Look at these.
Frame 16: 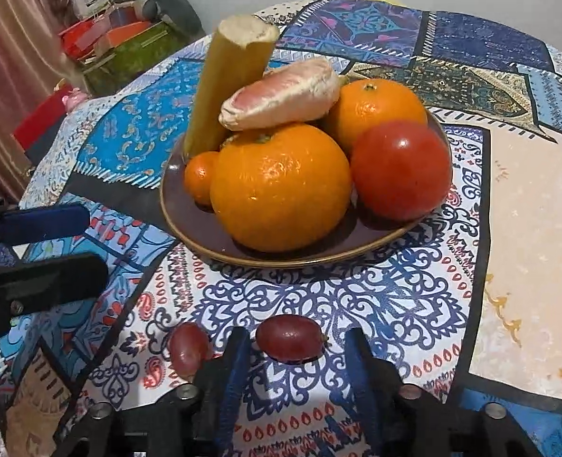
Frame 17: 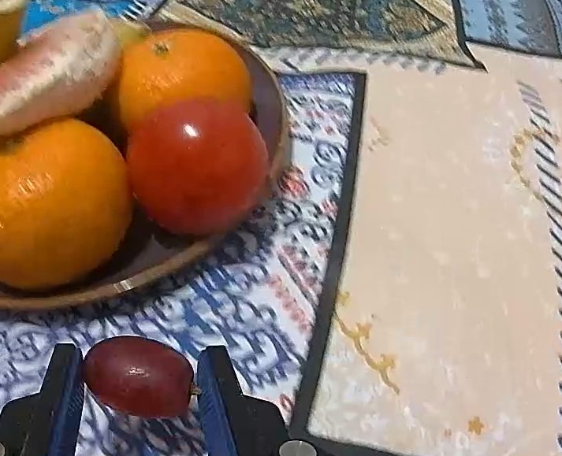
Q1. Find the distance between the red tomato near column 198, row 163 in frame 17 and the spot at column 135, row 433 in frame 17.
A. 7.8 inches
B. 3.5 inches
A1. B

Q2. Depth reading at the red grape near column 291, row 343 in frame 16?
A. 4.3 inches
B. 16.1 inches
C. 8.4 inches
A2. A

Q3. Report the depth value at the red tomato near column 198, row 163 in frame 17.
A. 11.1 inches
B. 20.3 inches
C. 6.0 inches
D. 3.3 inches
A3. C

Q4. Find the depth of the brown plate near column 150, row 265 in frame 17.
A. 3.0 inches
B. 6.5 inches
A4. B

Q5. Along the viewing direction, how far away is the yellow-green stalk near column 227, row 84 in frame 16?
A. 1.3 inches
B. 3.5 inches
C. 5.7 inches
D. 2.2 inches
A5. C

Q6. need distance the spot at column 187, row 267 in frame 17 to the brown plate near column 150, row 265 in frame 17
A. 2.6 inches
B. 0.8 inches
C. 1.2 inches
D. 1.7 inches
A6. B

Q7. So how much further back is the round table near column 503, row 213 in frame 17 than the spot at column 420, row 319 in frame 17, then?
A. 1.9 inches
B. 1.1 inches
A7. B

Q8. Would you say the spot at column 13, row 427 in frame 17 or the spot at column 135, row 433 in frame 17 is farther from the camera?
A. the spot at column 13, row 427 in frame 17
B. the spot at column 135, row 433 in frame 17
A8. B

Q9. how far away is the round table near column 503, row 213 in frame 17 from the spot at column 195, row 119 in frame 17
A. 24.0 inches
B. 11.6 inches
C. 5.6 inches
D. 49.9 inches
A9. C

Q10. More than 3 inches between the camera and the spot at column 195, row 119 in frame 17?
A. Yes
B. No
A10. A

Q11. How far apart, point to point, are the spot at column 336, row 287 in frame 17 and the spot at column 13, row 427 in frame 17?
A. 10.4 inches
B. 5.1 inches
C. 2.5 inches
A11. B

